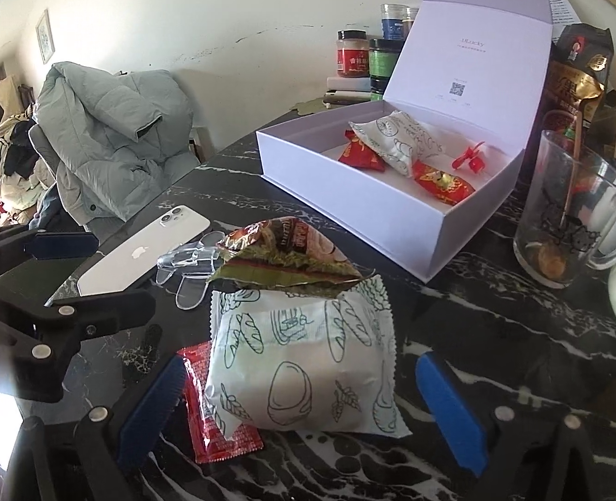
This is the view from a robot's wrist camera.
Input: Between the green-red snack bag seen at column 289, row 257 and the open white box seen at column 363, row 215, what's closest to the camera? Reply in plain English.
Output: I'd say the green-red snack bag.
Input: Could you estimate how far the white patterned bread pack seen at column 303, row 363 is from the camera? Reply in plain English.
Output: About 112 millimetres.
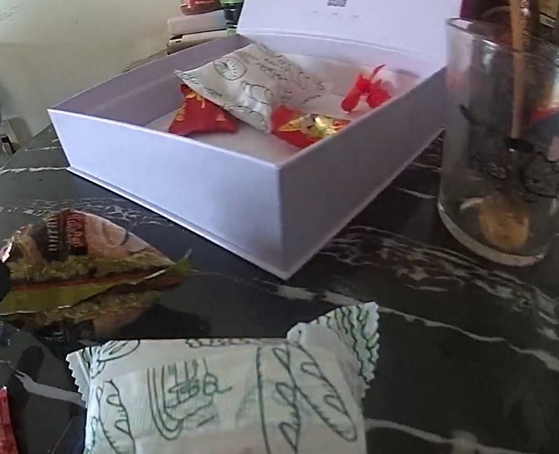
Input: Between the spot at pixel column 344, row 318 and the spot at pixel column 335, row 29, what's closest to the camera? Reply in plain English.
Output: I'd say the spot at pixel column 344, row 318.
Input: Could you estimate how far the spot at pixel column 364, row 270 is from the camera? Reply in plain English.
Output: About 189 millimetres.
